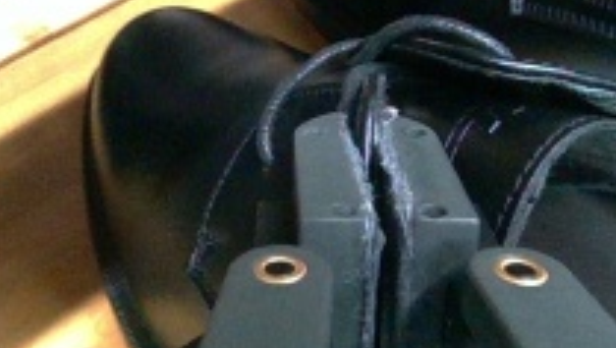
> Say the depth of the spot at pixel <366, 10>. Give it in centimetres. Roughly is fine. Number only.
23
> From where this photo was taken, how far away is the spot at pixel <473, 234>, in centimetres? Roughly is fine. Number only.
8
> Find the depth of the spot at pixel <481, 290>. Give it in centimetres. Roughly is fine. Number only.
7
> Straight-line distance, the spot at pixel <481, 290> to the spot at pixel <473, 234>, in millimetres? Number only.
11
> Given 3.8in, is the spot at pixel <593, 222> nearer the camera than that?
No.
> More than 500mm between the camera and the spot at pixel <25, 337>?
No.
